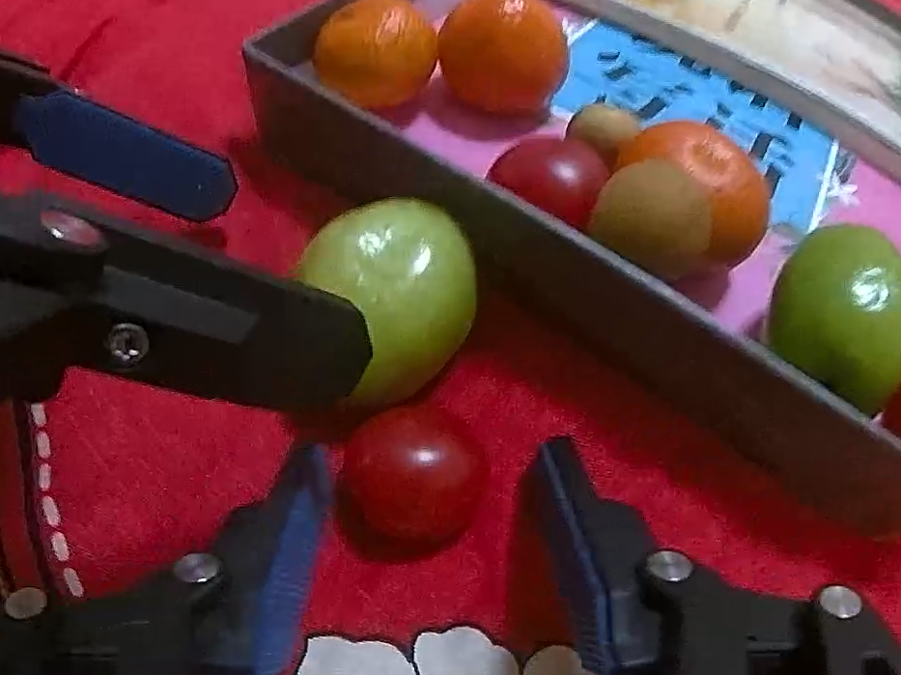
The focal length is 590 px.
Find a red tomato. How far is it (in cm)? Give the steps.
Pixel: (414, 472)
Endpoints: (377, 415), (454, 538)
Size in the image = sqrt((454 - 377)^2 + (538 - 415)^2) = 145 px
True size: about 2.9 cm
Depth = focal length * true size / size in the image = 590 * 2.9 / 145 = 11.8 cm
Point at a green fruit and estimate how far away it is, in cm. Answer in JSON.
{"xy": [393, 291], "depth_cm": 11.7}
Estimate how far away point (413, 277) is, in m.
0.118
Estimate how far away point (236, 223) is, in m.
0.159
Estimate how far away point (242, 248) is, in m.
0.154
